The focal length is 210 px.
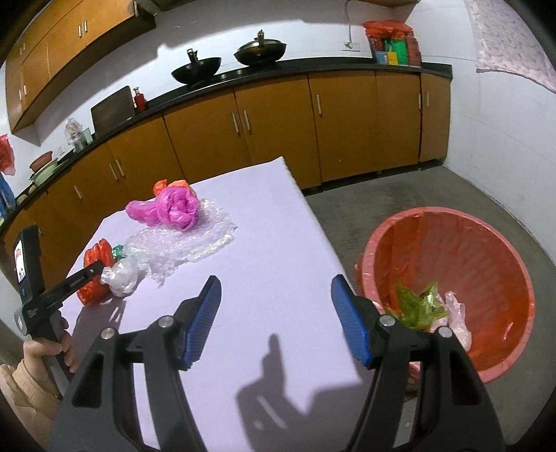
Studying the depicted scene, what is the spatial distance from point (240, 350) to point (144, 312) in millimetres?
147

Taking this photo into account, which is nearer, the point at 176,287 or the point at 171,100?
the point at 176,287

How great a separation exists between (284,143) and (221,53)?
897 millimetres

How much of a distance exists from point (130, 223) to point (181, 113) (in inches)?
27.87

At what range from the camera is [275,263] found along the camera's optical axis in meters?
0.253

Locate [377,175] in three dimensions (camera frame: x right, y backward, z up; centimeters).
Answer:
(69.3, -132.4, 35.6)

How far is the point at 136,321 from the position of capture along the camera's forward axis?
0.215m

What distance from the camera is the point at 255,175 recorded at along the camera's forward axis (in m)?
0.458

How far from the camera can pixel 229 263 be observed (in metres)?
0.271

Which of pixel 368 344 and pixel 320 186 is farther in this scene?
pixel 320 186

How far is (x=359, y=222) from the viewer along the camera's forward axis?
1.021 meters

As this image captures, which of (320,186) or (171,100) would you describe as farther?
(320,186)

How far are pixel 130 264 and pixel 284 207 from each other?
0.257 m

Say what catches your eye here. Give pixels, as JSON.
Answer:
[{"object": "red trash basket", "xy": [462, 250]}]

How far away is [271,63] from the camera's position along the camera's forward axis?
1001 millimetres

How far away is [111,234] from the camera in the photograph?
0.411 m

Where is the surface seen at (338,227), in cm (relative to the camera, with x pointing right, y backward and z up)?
(30.6, -102.6, -0.3)

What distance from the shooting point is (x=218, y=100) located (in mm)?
869
